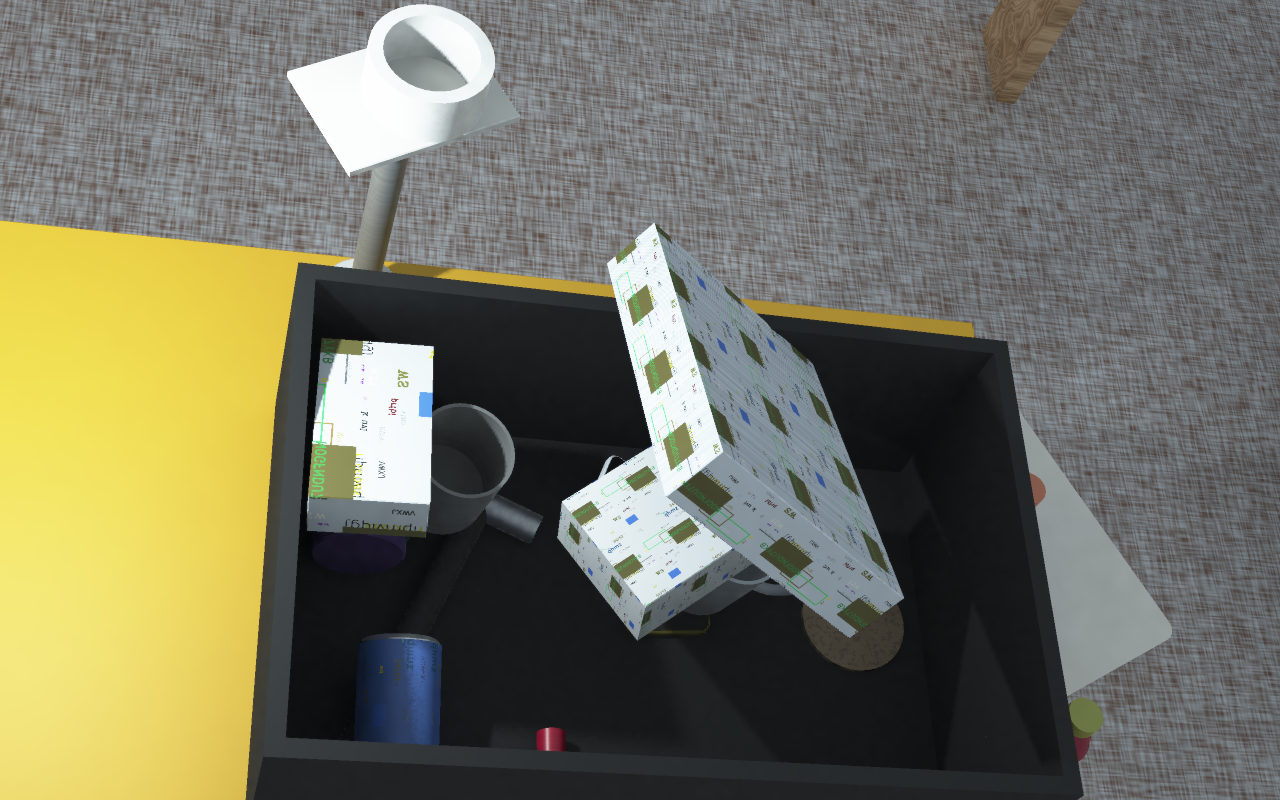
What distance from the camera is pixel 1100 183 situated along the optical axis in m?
3.05

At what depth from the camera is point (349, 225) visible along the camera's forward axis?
8.584 ft

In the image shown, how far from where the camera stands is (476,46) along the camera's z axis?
1397mm

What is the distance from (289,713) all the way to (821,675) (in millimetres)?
462

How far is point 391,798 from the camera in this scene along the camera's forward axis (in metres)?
1.27

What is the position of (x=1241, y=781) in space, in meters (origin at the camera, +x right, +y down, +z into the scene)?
(0.848, 0.538, 2.522)

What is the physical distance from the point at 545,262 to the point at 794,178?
1.534 ft

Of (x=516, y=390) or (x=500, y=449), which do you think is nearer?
(x=500, y=449)

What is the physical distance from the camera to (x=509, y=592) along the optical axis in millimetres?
1536

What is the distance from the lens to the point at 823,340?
4.902ft

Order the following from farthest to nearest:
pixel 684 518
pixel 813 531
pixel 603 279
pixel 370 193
1. pixel 603 279
2. pixel 370 193
3. pixel 684 518
4. pixel 813 531

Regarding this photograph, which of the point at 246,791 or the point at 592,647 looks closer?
the point at 246,791

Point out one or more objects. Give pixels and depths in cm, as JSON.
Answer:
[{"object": "box", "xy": [372, 439], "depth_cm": 133.3}, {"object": "mug", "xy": [466, 465], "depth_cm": 149.7}]

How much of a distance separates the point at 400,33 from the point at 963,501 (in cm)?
62.0

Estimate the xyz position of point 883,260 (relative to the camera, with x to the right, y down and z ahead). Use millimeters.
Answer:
(387, -222, 2841)

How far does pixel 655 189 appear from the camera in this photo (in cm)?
279.6

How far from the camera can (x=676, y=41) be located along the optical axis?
2.97 metres

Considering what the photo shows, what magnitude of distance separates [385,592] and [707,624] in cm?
28.0
